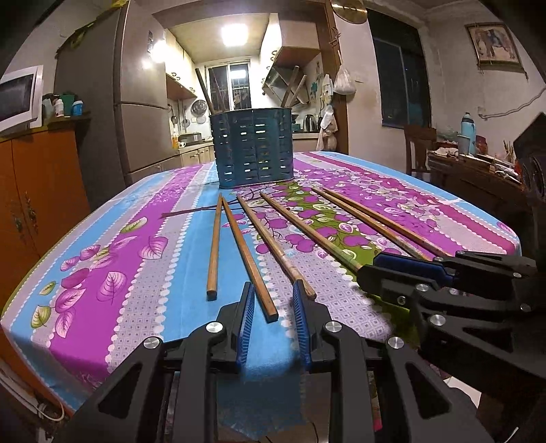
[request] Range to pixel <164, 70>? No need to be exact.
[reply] approx. 0.97m
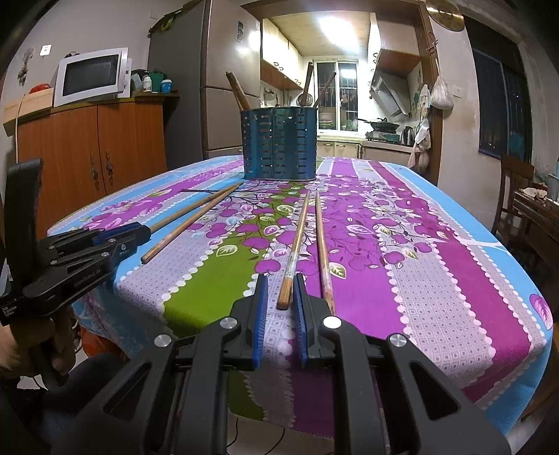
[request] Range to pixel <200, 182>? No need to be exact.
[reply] approx. 0.42m
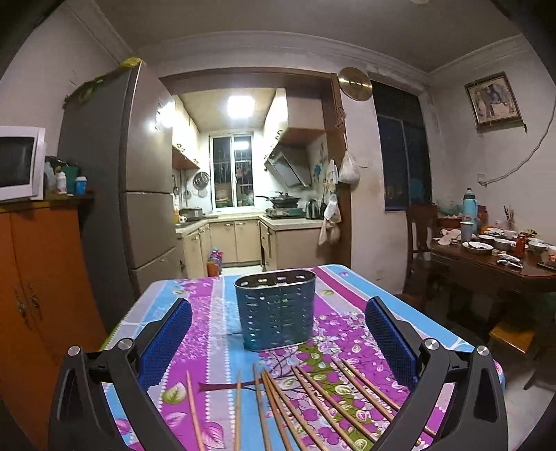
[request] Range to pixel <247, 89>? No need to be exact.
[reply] approx. 2.11m
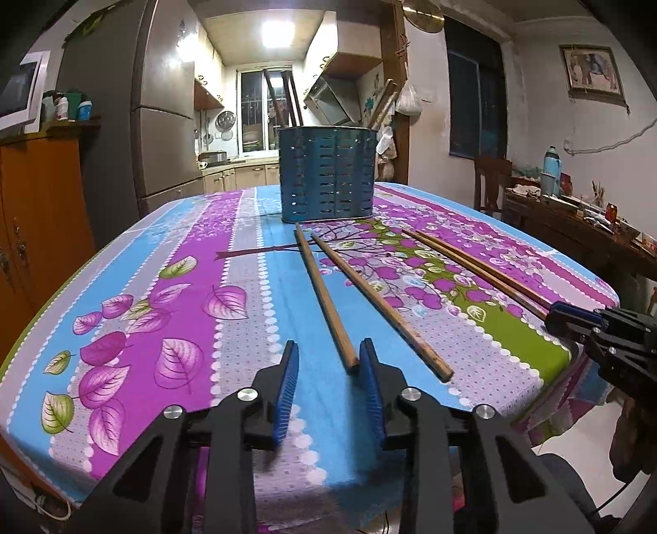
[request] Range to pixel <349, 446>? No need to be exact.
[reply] approx. 0.09m
